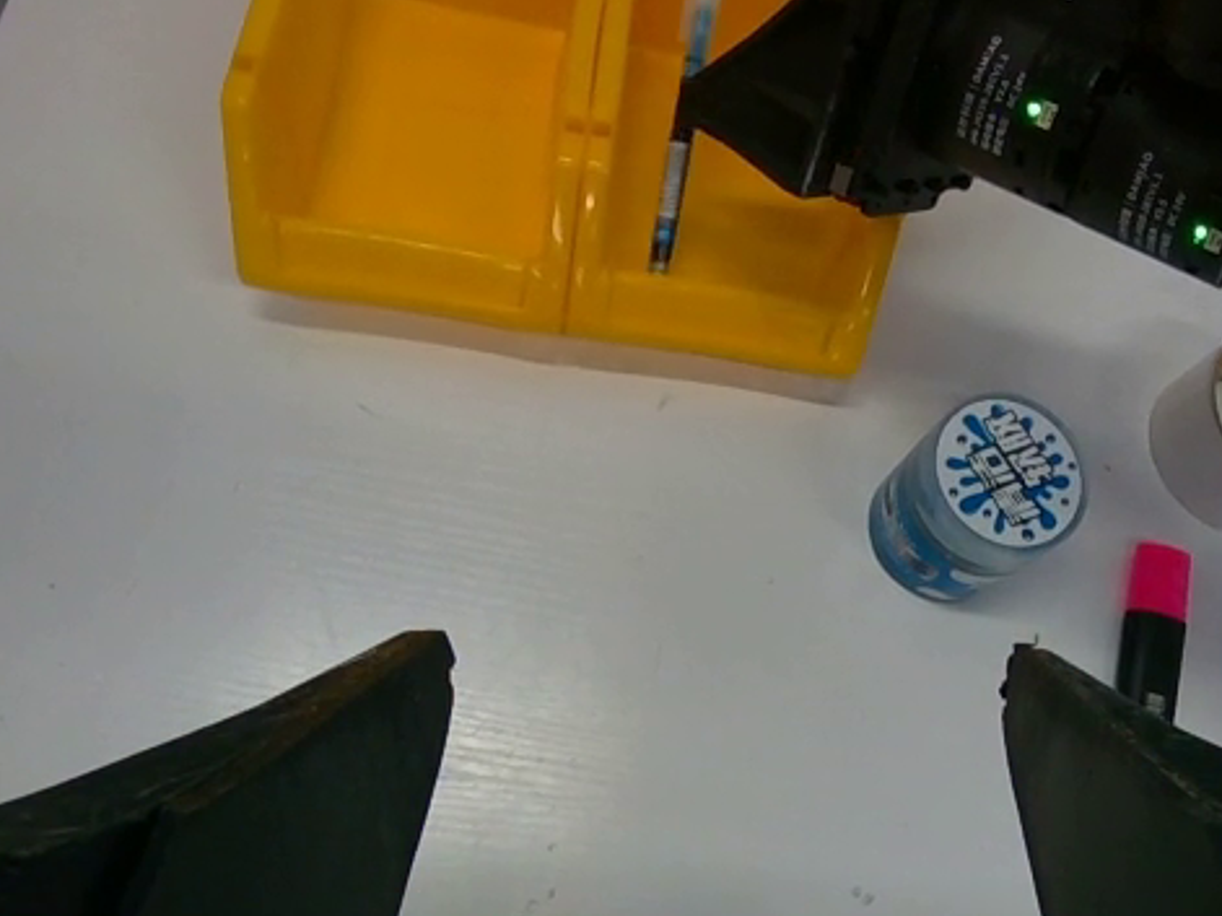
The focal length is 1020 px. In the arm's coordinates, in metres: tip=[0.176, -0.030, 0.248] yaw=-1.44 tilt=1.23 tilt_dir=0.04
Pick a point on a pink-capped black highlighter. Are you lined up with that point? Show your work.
Pink-capped black highlighter: pixel (1158, 592)
Where the gripper would land if lowered vertically: (586, 804)
Gap right in the image ≈ 0.235 m
Gap up in the image ≈ 0.092 m
Image right, in the arm's axes = (cos(yaw), sin(yaw)) = (cos(-1.44), sin(-1.44)) = (0.130, -0.991)
Image up, in the arm's axes = (-sin(yaw), cos(yaw)) = (0.991, 0.130)
Move = gap right × image right + gap up × image up = 0.235 × (0.130, -0.991) + 0.092 × (0.991, 0.130) = (0.122, -0.221) m
New position = tip + move = (0.176, -0.030) + (0.122, -0.221) = (0.298, -0.251) m
Distance to move = √(0.122² + (-0.221)²) = 0.252 m
Lined up (within 0.02 m)? 0.252 ≥ 0.02, so no
